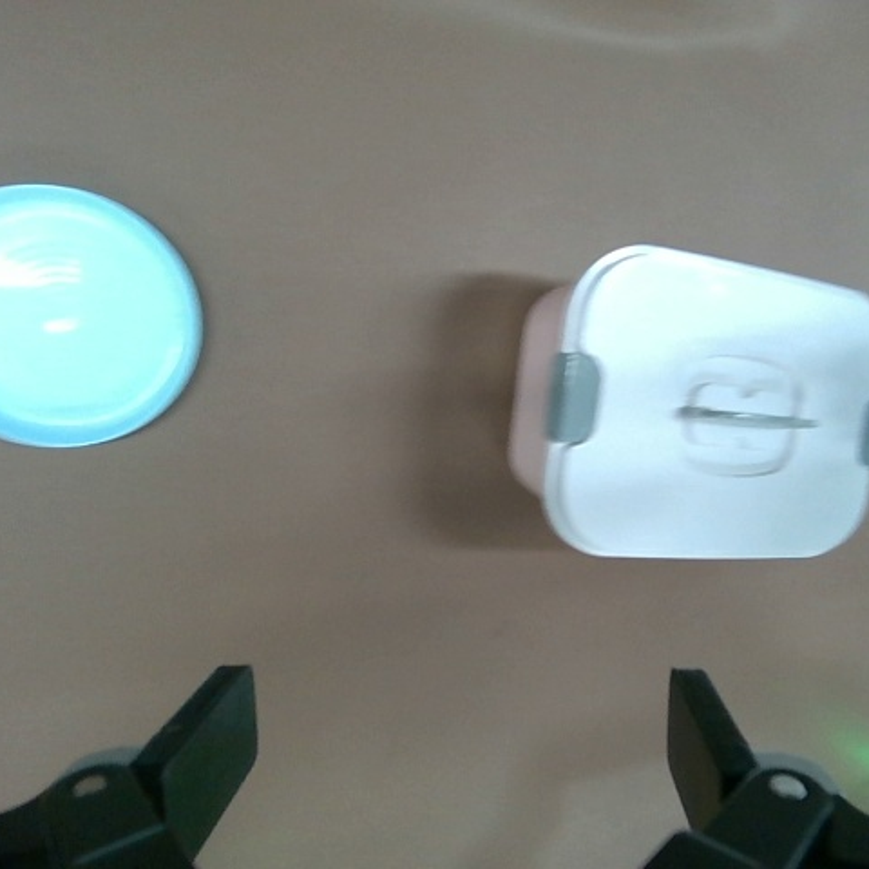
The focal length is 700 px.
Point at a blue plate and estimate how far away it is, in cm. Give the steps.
Location: (62, 315)
Endpoints: (60, 187), (60, 446)
Size in pixels = 446 − 187 = 259 px
Real size ≈ 18.5 cm
Depth = focal length × real size ÷ size in pixels = 700 × 18.5 ÷ 259 = 50.0 cm
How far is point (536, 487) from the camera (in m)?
0.606
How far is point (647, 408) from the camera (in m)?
0.535
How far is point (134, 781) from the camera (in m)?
0.107
